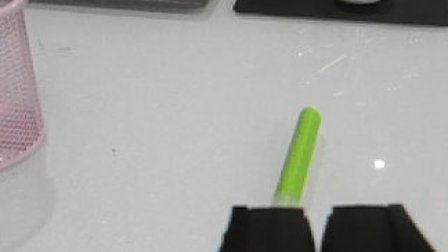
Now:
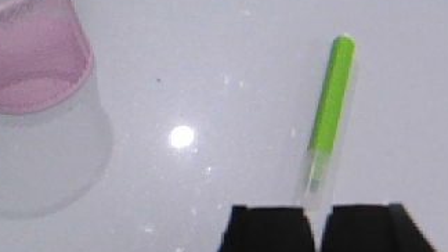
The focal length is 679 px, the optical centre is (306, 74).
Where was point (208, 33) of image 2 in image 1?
[169, 116]
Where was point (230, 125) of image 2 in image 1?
[187, 188]
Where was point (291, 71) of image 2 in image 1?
[254, 144]
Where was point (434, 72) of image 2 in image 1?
[403, 145]
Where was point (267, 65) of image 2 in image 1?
[230, 140]
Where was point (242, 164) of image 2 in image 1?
[199, 220]
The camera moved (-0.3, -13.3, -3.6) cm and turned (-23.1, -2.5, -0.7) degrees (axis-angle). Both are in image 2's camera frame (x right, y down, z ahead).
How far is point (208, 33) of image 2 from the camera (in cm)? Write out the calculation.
In image 1: (169, 116)
Lens distortion: small
With the camera's turn undone = (169, 116) rotated by (23.1, 2.5, 0.7) degrees = (194, -168)
Disparity in y = -168 − 33 = -201 px
Pixels from centre = -168 − 74 = -242 px
Depth = (focal length × move down − pixels from centre × move ahead) / disparity = (679 × (-13.3) − (-242) × (-3.6)) / (-201) = (-9030.7 − 871.2) / (-201) = -9901.9 / (-201) = 49.3 cm
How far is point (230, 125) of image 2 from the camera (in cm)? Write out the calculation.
In image 1: (187, 188)
Lens distortion: small
With the camera's turn undone = (187, 188) rotated by (23.1, 2.5, 0.7) degrees = (216, -91)
Disparity in y = -91 − 125 = -216 px
Pixels from centre = -91 − 74 = -165 px
Depth = (focal length × move down − pixels from centre × move ahead) / disparity = (679 × (-13.3) − (-165) × (-3.6)) / (-216) = (-9030.7 − 594) / (-216) = -9624.7 / (-216) = 44.6 cm
